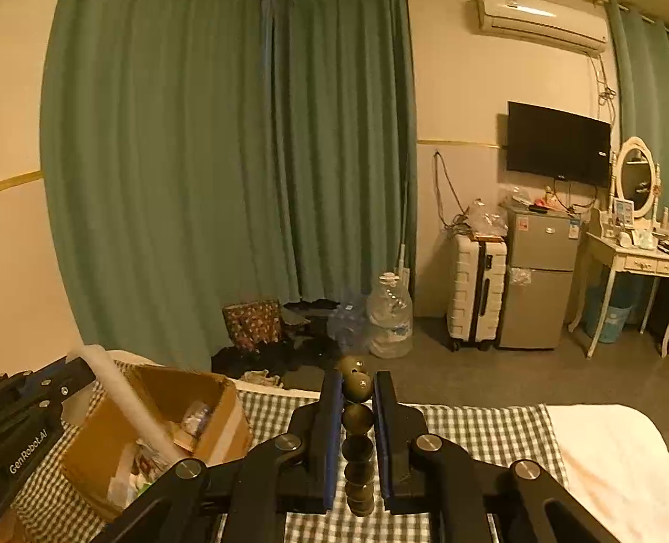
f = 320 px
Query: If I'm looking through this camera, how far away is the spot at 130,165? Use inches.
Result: Roughly 37.7 inches.
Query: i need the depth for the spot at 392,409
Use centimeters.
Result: I'd estimate 8.8 centimeters.
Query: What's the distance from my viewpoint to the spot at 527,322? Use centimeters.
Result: Close to 155.9 centimeters.
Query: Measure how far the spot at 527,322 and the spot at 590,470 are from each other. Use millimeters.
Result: Close to 1388 millimeters.
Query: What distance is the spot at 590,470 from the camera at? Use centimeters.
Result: Approximately 33.2 centimeters.
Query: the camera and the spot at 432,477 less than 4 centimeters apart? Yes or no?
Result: No
